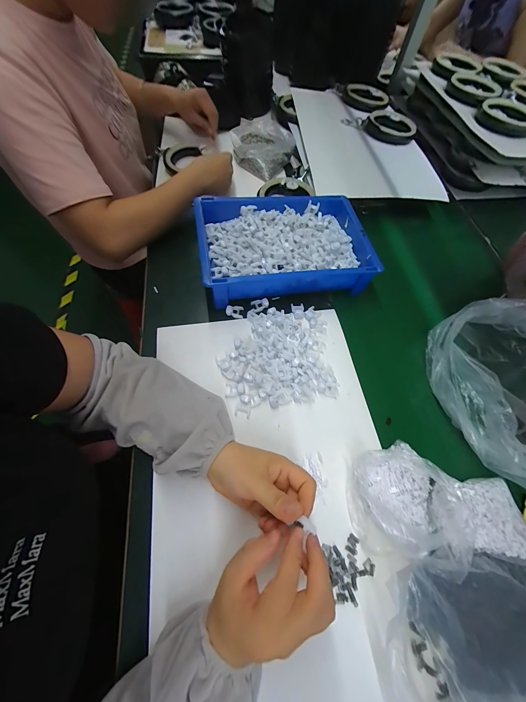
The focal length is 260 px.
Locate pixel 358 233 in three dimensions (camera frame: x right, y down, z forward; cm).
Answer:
(17.8, -22.0, 48.1)

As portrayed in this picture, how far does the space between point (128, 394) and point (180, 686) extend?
0.250 m

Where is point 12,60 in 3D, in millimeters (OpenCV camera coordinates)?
(-332, -385, 341)

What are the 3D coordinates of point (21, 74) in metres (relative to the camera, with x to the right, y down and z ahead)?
(-0.334, -0.382, 0.356)

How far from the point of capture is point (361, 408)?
38.4 centimetres

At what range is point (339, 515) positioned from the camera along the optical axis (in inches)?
12.56

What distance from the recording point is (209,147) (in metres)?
0.634

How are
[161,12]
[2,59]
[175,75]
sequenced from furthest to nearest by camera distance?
[161,12], [175,75], [2,59]

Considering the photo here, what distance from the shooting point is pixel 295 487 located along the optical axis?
0.267 meters

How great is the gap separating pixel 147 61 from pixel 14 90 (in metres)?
0.690

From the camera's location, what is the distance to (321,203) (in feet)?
1.679

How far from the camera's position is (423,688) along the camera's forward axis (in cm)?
25.3

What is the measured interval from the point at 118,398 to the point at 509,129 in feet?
3.145

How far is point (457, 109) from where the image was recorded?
25.21 inches

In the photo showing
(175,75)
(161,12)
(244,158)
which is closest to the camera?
(244,158)

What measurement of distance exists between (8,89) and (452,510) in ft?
2.581

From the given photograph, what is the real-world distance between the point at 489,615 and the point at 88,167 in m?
0.781

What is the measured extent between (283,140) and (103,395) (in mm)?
669

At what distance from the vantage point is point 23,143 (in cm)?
36.7

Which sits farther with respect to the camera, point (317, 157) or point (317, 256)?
point (317, 157)

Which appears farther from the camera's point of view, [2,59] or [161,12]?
[161,12]

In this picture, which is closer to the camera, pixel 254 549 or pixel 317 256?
pixel 254 549

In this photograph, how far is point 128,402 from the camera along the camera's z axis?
0.975 feet
